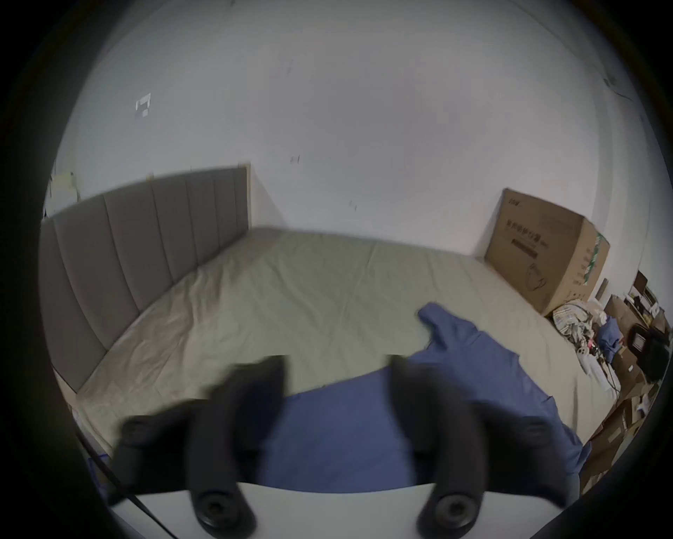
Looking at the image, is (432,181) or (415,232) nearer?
(432,181)

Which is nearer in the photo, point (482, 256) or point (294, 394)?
point (294, 394)

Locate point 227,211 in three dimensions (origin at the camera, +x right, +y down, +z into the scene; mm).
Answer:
(-500, -270, 795)

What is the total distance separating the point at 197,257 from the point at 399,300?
2.395 ft

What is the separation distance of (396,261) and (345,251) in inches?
8.94

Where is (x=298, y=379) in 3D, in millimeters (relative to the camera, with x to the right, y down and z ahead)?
(-70, 200, 325)

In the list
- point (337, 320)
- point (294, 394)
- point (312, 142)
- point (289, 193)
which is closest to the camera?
point (294, 394)

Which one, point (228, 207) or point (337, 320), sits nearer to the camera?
point (337, 320)

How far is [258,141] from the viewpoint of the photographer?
88.0cm

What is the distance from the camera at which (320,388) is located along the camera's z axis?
0.315 meters

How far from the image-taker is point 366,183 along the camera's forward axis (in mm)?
966

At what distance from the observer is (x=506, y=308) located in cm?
59.5

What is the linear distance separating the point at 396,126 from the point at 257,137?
730 mm

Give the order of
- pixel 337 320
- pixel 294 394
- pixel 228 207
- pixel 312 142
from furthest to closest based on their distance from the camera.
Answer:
1. pixel 312 142
2. pixel 228 207
3. pixel 337 320
4. pixel 294 394

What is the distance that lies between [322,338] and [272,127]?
1046mm

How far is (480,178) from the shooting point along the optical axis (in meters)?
0.870

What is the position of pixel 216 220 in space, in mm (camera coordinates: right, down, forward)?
(-508, -210, 723)

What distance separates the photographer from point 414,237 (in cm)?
108.3

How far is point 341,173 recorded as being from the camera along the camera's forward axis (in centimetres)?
95.1

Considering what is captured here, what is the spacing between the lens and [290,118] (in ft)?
2.679

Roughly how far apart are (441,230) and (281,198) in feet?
3.071

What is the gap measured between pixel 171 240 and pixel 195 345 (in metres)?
0.370

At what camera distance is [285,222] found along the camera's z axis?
1.097 metres
